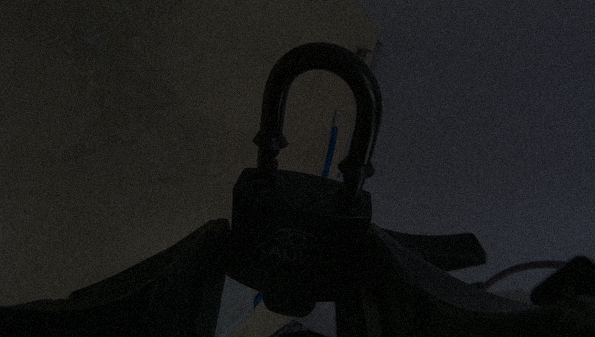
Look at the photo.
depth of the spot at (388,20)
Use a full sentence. From where the picture was taken, the spot at (388,20) is about 65.7 cm away.
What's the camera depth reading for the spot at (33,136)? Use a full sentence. By my estimate, the spot at (33,136) is 24.3 cm from the camera.
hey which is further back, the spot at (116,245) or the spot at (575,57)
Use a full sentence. Ranking the spot at (116,245) and the spot at (575,57) by depth, the farther comes out as the spot at (575,57).
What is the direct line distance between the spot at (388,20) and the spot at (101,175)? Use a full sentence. The spot at (388,20) and the spot at (101,175) sit about 59.5 cm from each other.
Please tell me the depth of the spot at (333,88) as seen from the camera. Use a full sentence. The photo places the spot at (333,88) at a depth of 62.1 cm.
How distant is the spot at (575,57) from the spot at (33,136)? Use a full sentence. The actual distance between the spot at (33,136) and the spot at (575,57) is close to 78.8 cm.
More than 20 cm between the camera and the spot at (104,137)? yes
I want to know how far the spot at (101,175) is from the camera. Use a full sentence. Along the camera's viewing axis, the spot at (101,175) is 29.3 cm out.
